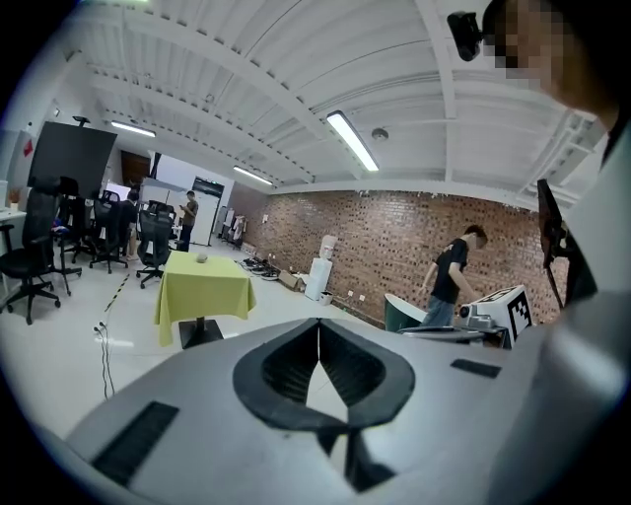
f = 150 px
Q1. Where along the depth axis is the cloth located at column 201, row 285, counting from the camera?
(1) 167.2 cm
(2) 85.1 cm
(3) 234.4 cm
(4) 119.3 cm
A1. (2) 85.1 cm

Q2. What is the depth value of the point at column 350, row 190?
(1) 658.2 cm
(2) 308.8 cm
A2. (2) 308.8 cm

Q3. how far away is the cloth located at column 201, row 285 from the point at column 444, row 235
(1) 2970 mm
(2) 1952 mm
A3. (1) 2970 mm

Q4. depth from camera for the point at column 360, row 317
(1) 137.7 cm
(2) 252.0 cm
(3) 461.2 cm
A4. (2) 252.0 cm

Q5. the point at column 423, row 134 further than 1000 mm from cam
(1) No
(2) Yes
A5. (2) Yes

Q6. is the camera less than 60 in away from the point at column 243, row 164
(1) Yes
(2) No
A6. (2) No

